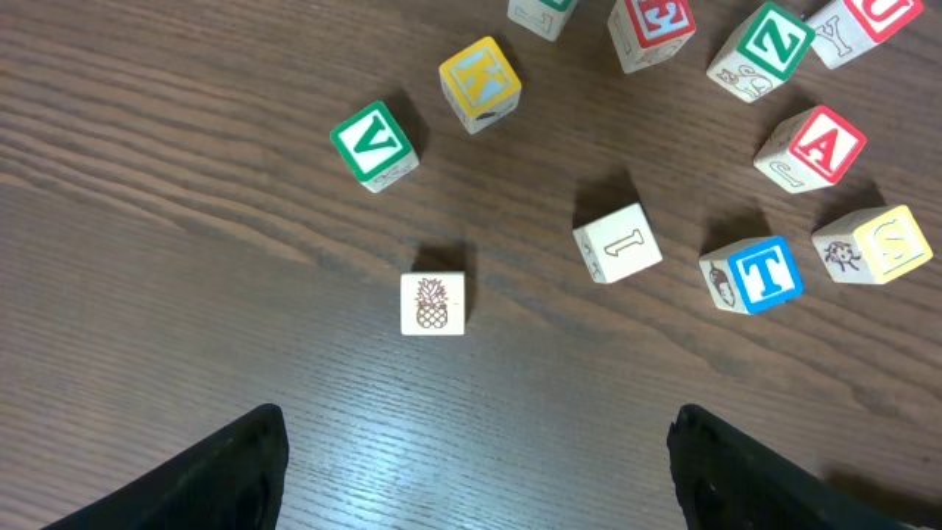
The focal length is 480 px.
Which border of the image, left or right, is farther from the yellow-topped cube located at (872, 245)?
Left
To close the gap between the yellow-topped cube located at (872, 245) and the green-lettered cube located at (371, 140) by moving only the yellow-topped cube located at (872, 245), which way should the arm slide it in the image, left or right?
Left
